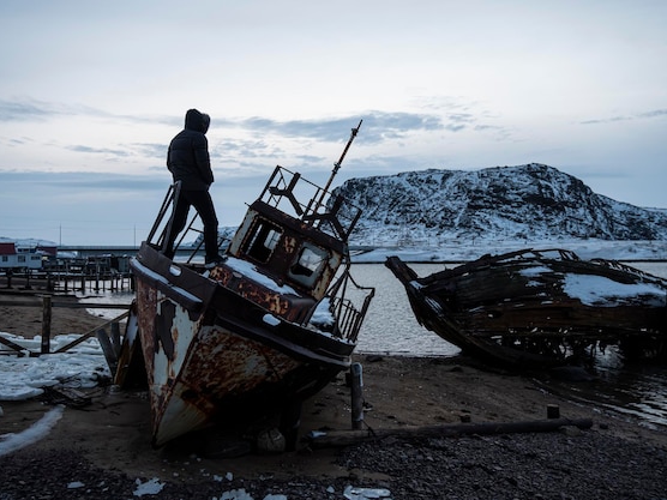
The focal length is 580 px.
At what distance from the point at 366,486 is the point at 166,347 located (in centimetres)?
309

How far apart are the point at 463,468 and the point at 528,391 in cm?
808

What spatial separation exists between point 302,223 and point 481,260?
33.4 feet

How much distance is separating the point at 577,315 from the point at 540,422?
341 inches

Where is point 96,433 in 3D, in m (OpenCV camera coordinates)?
(-3.22, 2.50, 7.91)

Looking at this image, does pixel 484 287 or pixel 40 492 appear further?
pixel 484 287

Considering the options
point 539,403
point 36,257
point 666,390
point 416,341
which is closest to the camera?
point 539,403

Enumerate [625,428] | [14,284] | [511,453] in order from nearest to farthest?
[511,453]
[625,428]
[14,284]

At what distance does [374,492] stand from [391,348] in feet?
52.2

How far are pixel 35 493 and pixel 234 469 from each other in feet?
7.18

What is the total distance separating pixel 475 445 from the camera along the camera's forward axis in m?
8.65

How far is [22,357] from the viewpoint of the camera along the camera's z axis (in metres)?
11.4

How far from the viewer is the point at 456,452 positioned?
326 inches

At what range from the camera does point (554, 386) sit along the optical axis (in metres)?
16.1

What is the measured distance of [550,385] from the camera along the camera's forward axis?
1615 centimetres

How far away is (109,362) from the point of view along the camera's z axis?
11093 millimetres

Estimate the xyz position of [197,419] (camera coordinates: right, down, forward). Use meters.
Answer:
(-1.73, 2.14, 7.38)

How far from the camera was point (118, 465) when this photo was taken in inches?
272

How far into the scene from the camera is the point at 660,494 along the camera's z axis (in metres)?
7.68

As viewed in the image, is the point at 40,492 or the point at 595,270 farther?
the point at 595,270

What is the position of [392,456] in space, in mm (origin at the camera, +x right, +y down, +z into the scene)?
(803, 2789, 7873)

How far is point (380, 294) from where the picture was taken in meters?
53.9

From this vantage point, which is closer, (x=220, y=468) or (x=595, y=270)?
(x=220, y=468)
